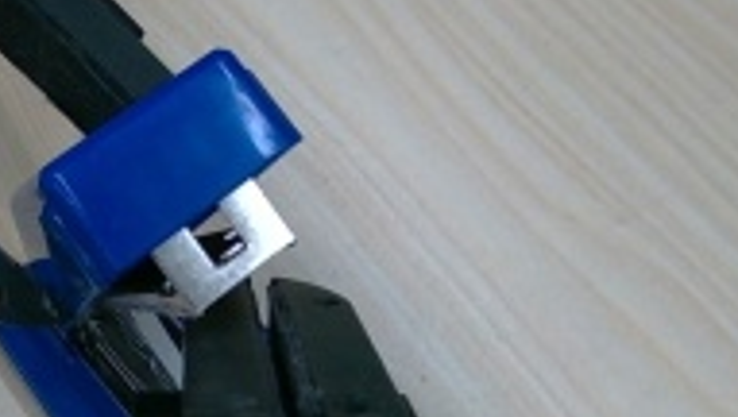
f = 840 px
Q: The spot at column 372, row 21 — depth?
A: Approximately 25.6 centimeters.
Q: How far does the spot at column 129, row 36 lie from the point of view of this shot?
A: Approximately 12.5 centimeters.
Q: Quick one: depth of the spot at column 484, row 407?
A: Approximately 20.6 centimeters.
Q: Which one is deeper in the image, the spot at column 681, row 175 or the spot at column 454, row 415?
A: The spot at column 681, row 175.
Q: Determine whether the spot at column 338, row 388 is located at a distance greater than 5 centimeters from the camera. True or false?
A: True.
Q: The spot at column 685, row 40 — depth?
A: Approximately 26.9 centimeters.
